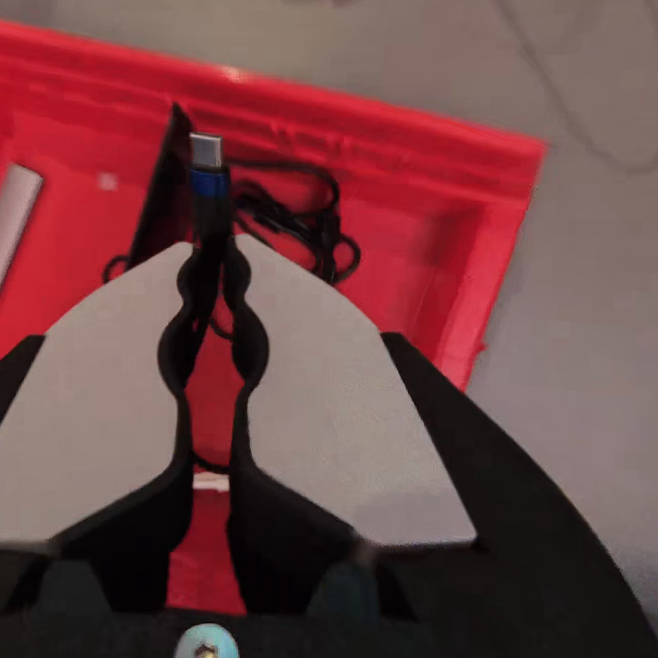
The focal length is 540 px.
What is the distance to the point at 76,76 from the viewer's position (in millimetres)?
209

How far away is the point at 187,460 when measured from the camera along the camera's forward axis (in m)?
0.072

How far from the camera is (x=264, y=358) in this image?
9.1cm

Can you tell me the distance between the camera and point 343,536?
2.65 inches

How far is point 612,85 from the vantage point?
28.4 centimetres

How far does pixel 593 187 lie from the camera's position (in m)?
0.288

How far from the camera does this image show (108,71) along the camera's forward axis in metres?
0.200

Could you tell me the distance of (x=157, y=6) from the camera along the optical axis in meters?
0.283

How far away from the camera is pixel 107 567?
2.61 inches

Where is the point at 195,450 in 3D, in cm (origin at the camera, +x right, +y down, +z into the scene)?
(-7.7, 6.7, 29.6)

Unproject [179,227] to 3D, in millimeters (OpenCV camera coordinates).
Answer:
(-80, -54, 267)

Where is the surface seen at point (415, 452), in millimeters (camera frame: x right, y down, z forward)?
(10, 16, 79)

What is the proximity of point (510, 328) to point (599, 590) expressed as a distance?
233mm
